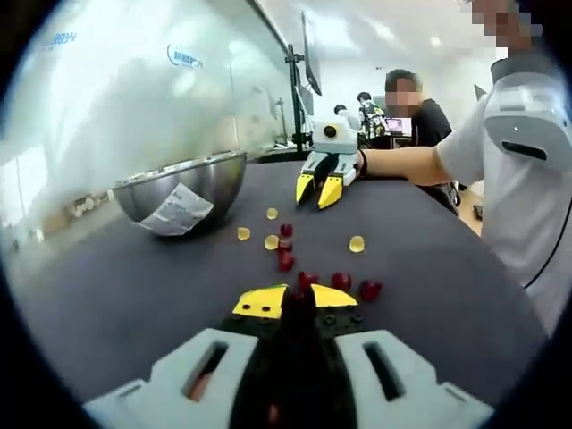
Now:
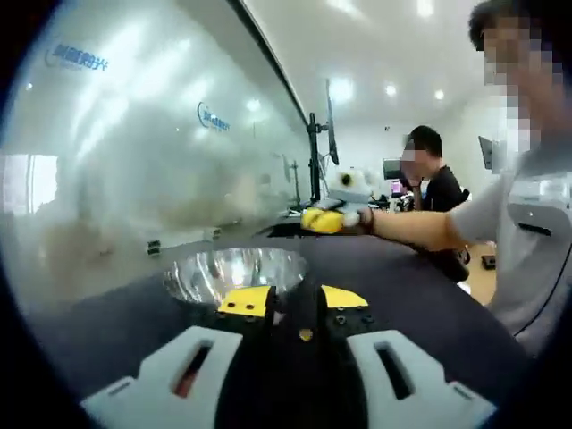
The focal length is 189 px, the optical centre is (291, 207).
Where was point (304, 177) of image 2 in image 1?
[289, 112]
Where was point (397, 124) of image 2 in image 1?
[390, 66]
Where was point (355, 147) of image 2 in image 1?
[345, 85]
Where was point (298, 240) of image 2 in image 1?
[275, 166]
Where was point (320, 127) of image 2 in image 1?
[298, 57]
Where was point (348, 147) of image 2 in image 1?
[338, 85]
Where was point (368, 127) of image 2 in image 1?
[360, 67]
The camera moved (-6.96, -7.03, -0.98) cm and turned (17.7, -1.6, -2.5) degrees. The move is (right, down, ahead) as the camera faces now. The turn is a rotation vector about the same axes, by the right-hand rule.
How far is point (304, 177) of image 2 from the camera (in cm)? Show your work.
Same point in image 1: (289, 112)
Lens distortion: too large to triangulate
Depth by eye: about 312.3 cm
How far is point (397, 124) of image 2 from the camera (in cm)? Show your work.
Same point in image 1: (390, 66)
Lens distortion: too large to triangulate
Depth by eye: about 330.1 cm
